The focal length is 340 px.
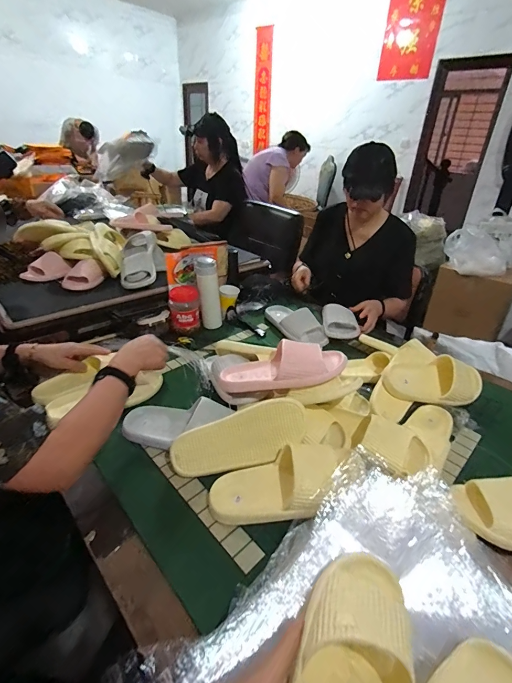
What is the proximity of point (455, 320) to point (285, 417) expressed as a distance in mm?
1819

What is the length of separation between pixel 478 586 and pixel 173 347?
78.6cm

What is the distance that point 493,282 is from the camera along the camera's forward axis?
1.85 meters

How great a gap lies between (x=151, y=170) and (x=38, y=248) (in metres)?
0.93

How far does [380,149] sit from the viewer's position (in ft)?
3.42

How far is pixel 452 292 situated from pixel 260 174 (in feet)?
4.85

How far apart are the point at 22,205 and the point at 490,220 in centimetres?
233.5

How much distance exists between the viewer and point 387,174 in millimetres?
1076

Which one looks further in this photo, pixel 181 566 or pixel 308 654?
pixel 181 566

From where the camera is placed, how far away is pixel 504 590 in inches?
17.76

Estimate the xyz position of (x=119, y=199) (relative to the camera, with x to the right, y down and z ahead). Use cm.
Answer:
(-85.3, -89.9, 213.4)

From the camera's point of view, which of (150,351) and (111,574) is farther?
(150,351)

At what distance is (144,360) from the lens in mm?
710

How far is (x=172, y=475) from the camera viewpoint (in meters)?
0.64

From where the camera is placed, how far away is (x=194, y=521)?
1.874 ft

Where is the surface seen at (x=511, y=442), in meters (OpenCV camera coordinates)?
(0.522, 0.203, 0.689)

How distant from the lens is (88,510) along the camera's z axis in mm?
588

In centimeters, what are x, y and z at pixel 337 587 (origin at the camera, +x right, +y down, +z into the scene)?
(9.5, 28.1, 40.9)

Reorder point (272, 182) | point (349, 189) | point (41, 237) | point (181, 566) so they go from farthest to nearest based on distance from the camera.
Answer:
point (272, 182), point (41, 237), point (349, 189), point (181, 566)

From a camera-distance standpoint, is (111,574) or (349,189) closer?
(111,574)

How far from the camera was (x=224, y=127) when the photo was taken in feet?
5.65

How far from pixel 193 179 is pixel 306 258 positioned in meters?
0.97

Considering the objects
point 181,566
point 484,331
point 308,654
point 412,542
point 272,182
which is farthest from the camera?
point 272,182
